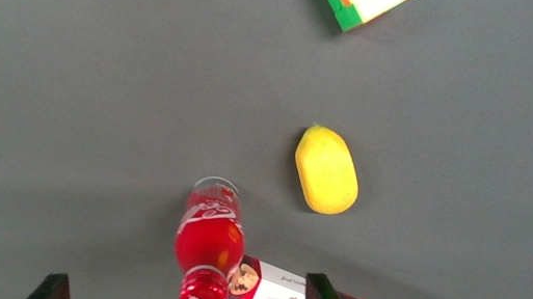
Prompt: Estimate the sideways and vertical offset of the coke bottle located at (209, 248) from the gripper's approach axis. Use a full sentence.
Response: Aligning the claw with the coke bottle located at (209, 248) in the gripper's own frame takes 0.4 in to the right and 1.3 in down.

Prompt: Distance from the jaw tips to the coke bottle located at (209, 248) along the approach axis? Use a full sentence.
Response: The forward offset of the coke bottle located at (209, 248) from the gripper's fingertips along the approach axis is 4.5 in.

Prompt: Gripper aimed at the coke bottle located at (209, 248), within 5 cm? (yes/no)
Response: yes

